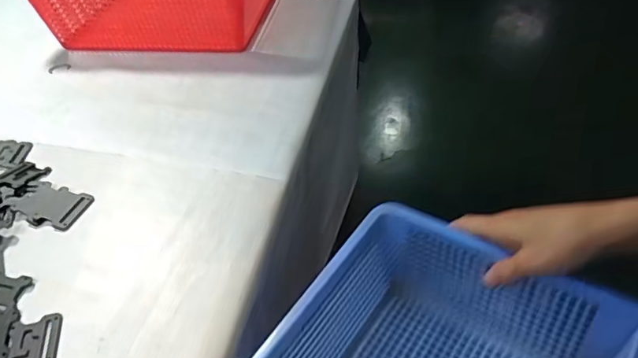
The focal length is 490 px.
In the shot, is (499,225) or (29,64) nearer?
(499,225)

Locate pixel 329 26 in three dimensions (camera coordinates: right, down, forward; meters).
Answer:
(0.022, -0.324, 1.034)

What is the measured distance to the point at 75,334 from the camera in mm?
414

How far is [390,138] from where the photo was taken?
6.222 feet

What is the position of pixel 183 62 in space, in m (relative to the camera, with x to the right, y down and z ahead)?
(-0.211, -0.181, 0.748)

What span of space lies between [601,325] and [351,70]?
32.43 inches

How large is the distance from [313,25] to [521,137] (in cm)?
88.2

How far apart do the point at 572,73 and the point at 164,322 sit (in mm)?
1570

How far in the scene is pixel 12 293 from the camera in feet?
1.447

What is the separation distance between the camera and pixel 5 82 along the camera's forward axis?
0.749 metres

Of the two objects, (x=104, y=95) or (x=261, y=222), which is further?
(x=104, y=95)

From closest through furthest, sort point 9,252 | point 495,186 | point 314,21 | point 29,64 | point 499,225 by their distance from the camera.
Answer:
1. point 499,225
2. point 9,252
3. point 29,64
4. point 314,21
5. point 495,186

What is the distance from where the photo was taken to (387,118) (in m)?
2.030

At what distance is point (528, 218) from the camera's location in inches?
15.54

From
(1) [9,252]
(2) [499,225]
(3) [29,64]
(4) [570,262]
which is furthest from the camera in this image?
(3) [29,64]

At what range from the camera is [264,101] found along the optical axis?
2.160 feet

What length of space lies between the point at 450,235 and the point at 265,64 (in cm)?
42.5

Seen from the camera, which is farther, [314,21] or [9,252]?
[314,21]

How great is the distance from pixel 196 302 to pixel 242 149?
0.712ft

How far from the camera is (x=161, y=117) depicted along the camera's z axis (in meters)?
0.656

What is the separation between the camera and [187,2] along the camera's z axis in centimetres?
69.7

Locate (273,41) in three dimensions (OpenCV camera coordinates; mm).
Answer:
(-102, -310, 1091)

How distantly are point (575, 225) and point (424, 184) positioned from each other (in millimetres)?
1210
